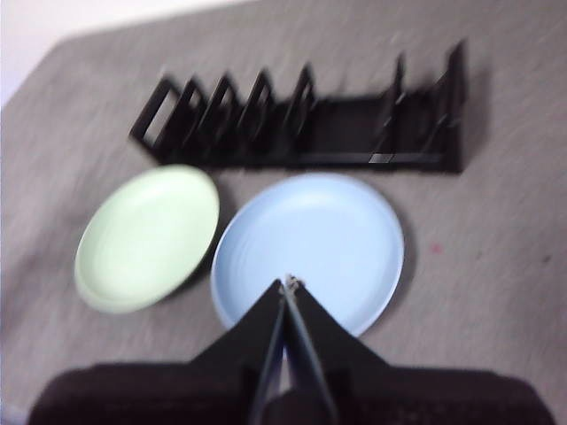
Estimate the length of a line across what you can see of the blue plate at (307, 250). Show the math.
Actual size ≈ 20.5 cm
Edges: (217, 247), (403, 258)
Size in pixels = √((403 - 217)² + (258 - 247)²) = 186 px
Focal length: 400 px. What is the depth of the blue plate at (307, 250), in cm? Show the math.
Distance from the camera = focal length · actual size / size in pixels = 400 · 20.5 / 186 = 44.1 cm
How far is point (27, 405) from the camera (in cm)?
44.6
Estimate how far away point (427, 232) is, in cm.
39.4
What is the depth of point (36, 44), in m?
0.99
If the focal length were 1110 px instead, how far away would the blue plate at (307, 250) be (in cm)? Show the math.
Distance from the camera = focal length · actual size / size in pixels = 1110 · 20.5 / 186 = 122.3 cm
